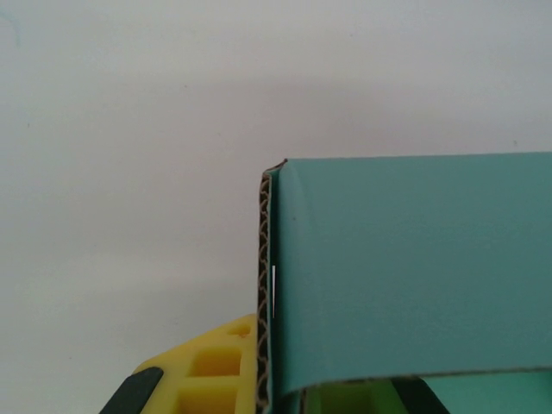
Q1. Could you tell me how far apart the point at (170,147) and the point at (77,332) really are?
A: 2.2cm B: 15.9cm C: 8.2cm D: 4.3cm
A1. B

Q2. Report the depth value at the point at (412,90).
A: 21.1cm B: 36.0cm
A2. B

Q3. How far is it from the point at (68,186) over to the point at (335,23)?
A: 32.2cm B: 61.1cm
A3. A

Q4. Along the viewing direction, how far away is the point at (335,23)?
A: 37.9cm B: 72.5cm C: 19.8cm
A4. A

Q5. Verify: the point at (68,186) has smaller depth from the camera than the point at (77,332).
A: Yes B: No
A5. B

